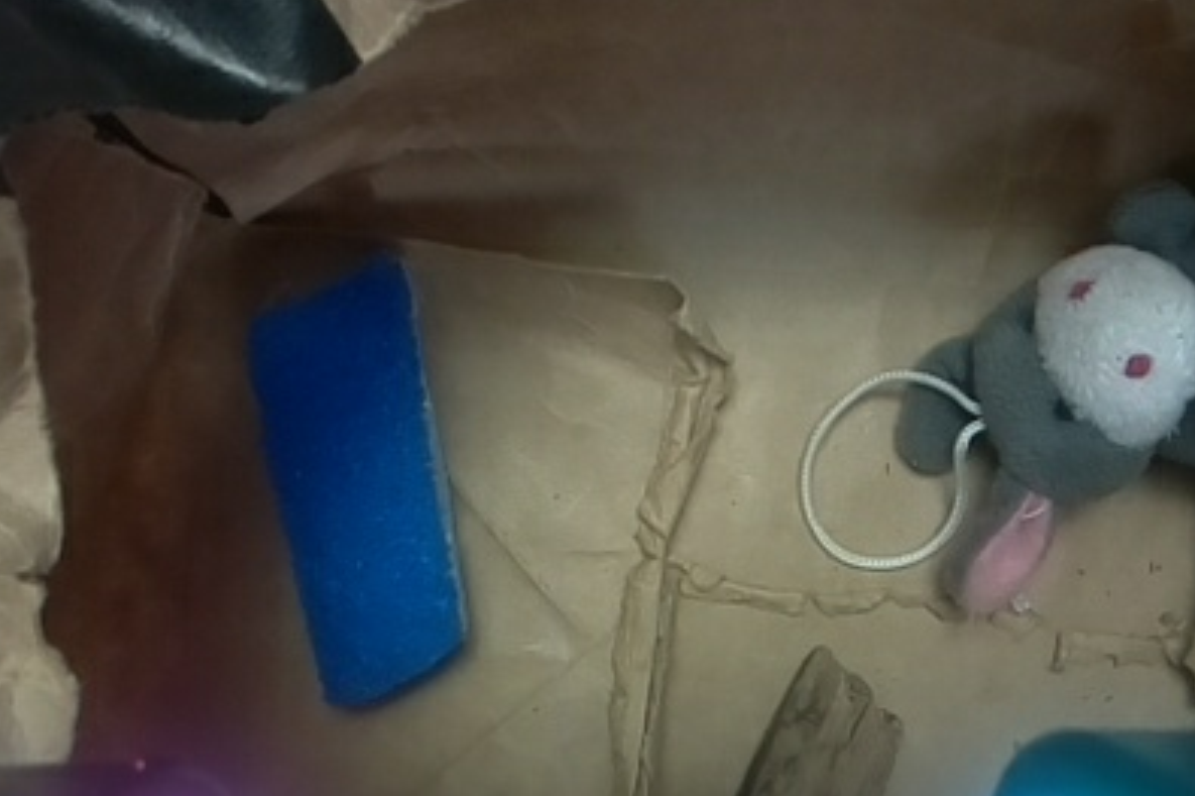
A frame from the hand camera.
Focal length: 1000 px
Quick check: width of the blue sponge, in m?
Approximately 0.029 m

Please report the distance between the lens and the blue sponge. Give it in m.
Approximately 0.172 m

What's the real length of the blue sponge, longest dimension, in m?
Approximately 0.071 m

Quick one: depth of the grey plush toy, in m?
Approximately 0.142 m

